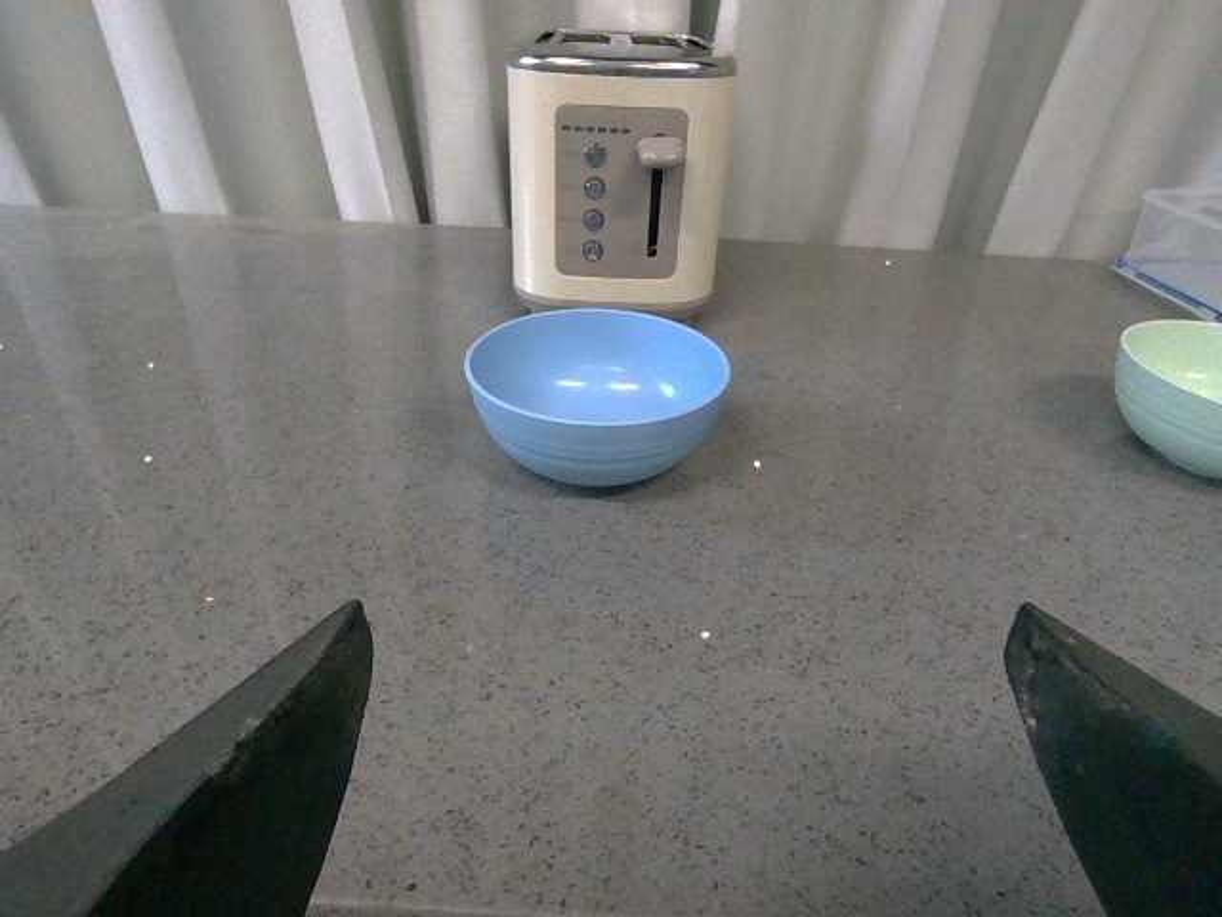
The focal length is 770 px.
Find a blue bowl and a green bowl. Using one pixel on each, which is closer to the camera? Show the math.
Blue bowl: pixel (596, 396), depth: about 45.6 cm
Green bowl: pixel (1175, 392), depth: about 39.7 cm
Comparison: 39.7 < 45.6
Answer: green bowl
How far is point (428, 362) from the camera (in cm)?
51.2
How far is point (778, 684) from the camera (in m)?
0.288
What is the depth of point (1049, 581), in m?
0.344
